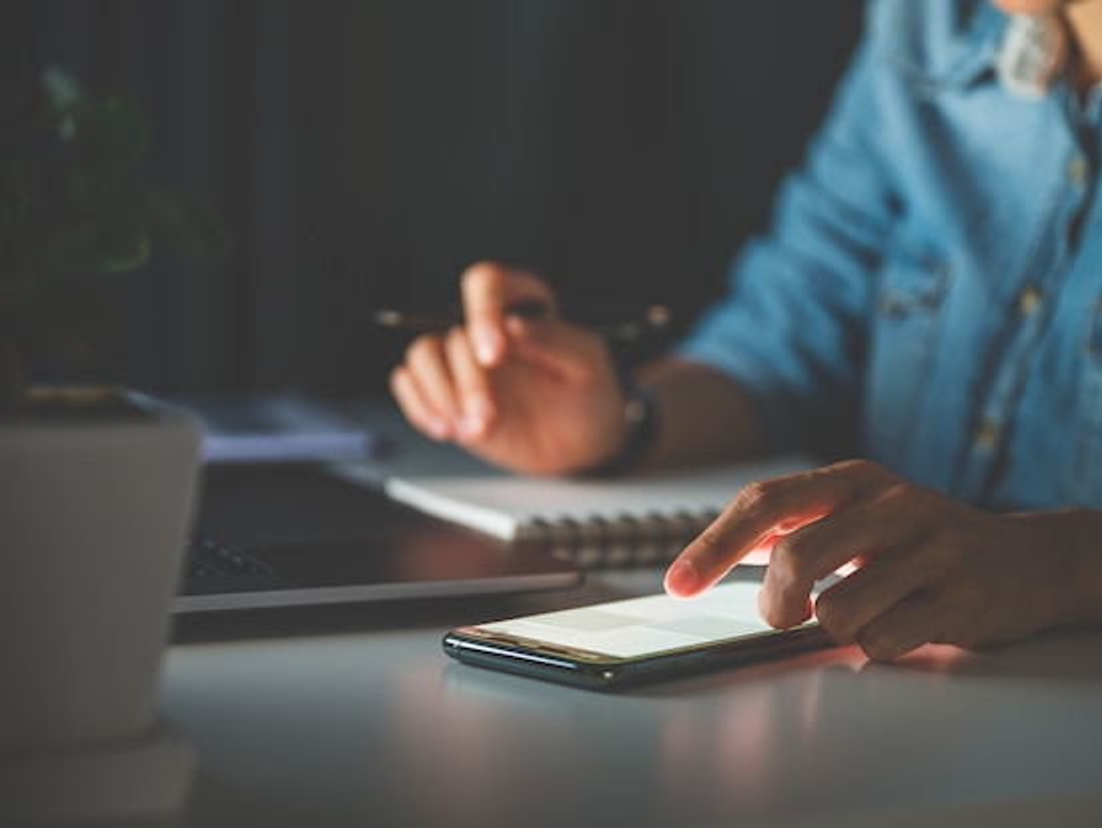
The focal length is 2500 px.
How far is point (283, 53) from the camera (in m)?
1.603
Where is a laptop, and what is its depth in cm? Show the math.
Position in the image: (337, 548)
Edges: (193, 536), (578, 572)
Apparent size = √((578 - 193)² + (572 - 536)²) = 387 px
Actual size ≈ 15.4 cm
Depth = focal length × actual size / apparent size = 2500 × 15.4 / 387 = 99.5 cm
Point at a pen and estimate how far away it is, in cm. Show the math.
Position in the image: (535, 307)
Edges: (375, 319), (668, 319)
Apparent size = 668 - 375 = 293 px
Actual size ≈ 14.5 cm
Depth = focal length × actual size / apparent size = 2500 × 14.5 / 293 = 123.7 cm
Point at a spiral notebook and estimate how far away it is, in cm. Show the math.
Position in the image: (594, 508)
Edges: (397, 500), (814, 464)
Apparent size = √((814 - 397)² + (500 - 464)²) = 419 px
Actual size ≈ 18.5 cm
Depth = focal length × actual size / apparent size = 2500 × 18.5 / 419 = 110.4 cm
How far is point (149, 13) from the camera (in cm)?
157.8
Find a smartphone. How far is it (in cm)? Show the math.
Position in the image: (634, 638)
Edges: (445, 650), (818, 626)
Apparent size = √((818 - 445)² + (650 - 626)²) = 374 px
Actual size ≈ 13.0 cm
Depth = focal length × actual size / apparent size = 2500 × 13.0 / 374 = 86.9 cm
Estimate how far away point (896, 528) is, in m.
0.885
